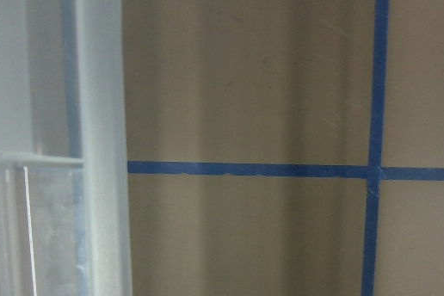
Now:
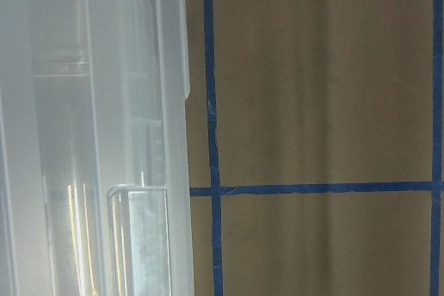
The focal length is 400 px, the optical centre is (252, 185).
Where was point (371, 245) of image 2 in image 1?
[282, 248]
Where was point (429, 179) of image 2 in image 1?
[365, 163]
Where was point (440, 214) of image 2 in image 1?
[378, 211]
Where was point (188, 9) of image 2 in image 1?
out of view
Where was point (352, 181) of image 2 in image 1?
[259, 160]
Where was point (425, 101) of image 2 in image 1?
[363, 53]
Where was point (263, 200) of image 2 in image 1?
[139, 182]
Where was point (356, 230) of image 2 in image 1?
[263, 227]
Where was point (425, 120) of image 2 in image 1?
[362, 80]
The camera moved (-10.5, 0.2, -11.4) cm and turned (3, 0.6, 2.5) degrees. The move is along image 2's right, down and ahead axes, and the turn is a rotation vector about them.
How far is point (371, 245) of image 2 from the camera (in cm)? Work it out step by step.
In image 1: (282, 248)
Lens distortion: small
Without the rotation = (282, 248) rotated by (-3, -0.6, -2.5) degrees = (281, 268)
Disparity in x = 281 - 371 = -90 px
Pixels from centre = 281 - 252 = 29 px
Depth = (focal length * move right - pixels from centre * move ahead) / disparity = (400 * (-10.5) - 29 * (-11.4)) / (-90) = (-4200 - (-330.6)) / (-90) = -3869.4 / (-90) = 43.0 cm
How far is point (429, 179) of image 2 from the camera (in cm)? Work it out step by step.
In image 1: (365, 163)
Lens distortion: small
Without the rotation = (365, 163) rotated by (-3, -0.6, -2.5) degrees = (360, 179)
Disparity in x = 360 - 429 = -69 px
Pixels from centre = 360 - 252 = 108 px
Depth = (focal length * move right - pixels from centre * move ahead) / disparity = (400 * (-10.5) - 108 * (-11.4)) / (-69) = (-4200 - (-1231.2)) / (-69) = -2968.8 / (-69) = 43.0 cm
